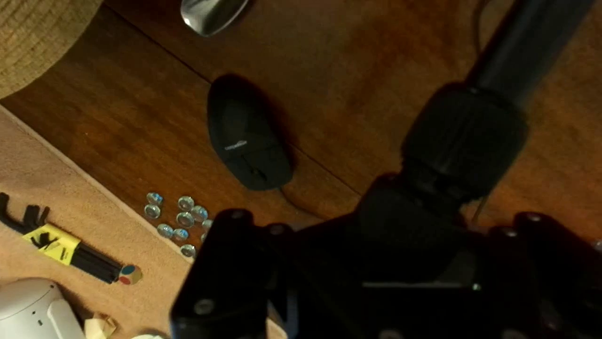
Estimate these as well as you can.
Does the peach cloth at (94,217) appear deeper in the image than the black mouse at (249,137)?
yep
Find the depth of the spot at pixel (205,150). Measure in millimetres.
335 millimetres
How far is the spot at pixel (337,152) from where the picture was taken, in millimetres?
302 millimetres
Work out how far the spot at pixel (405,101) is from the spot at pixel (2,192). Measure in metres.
0.506 metres
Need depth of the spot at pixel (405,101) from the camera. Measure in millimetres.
264 millimetres
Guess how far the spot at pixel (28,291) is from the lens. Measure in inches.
19.6 inches
